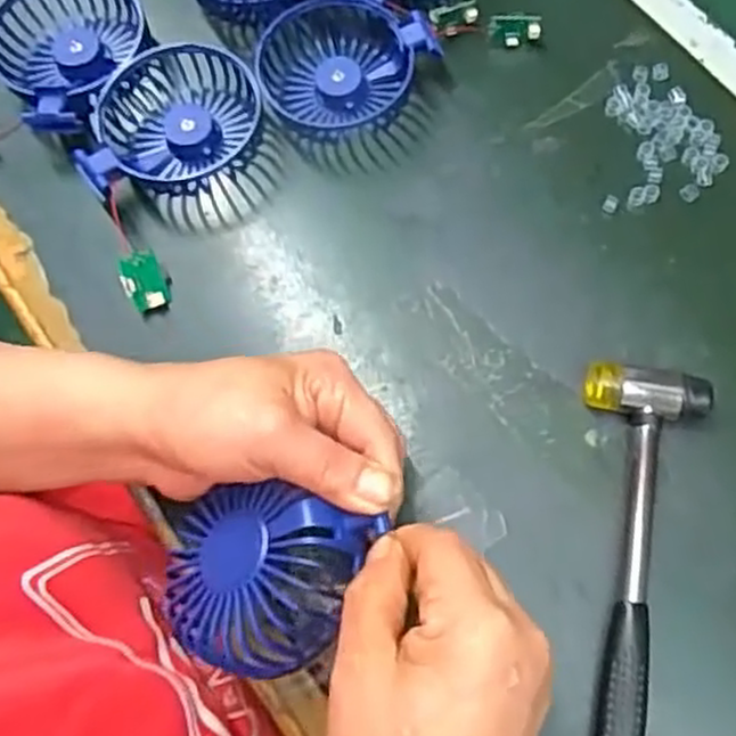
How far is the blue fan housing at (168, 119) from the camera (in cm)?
48.9
